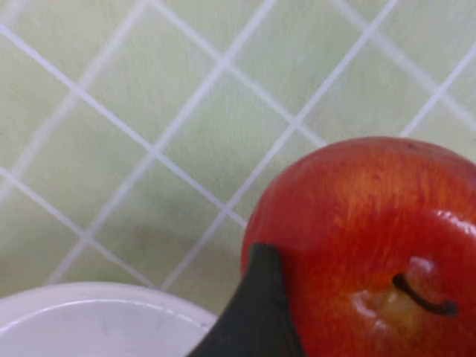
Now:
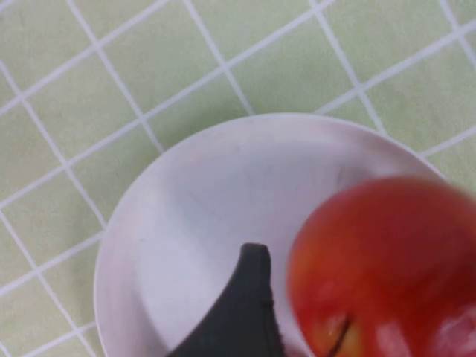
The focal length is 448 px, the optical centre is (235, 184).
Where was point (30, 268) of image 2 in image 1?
out of view
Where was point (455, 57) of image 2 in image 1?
[159, 176]
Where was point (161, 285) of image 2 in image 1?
out of view
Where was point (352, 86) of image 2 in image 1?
[79, 235]
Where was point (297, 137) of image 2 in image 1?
[35, 310]
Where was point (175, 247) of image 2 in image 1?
out of view
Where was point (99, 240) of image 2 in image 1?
out of view
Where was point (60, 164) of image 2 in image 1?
out of view
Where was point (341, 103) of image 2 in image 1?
[75, 255]
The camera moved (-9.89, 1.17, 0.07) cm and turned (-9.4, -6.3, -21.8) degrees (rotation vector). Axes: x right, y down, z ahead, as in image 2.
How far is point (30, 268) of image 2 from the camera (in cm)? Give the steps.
Same point in image 1: out of view, so can't triangulate
Depth ≈ 25.2 cm
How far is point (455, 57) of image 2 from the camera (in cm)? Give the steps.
Same point in image 1: (159, 176)
Lens distortion: small
Corrected for the turn = (159, 176) rotated by (9.4, 6.3, 21.8) degrees = (229, 85)
Shift in x = 229 - 455 = -226 px
Pixels from centre = 229 - 235 = -6 px
Depth = (focal length * move right - pixels from centre * move ahead) / shift = (448 * (-9.89) - (-6) * 0.07) / (-226) = (-4430.72 - (-0.42)) / (-226) = -4430.3 / (-226) = 19.6 cm
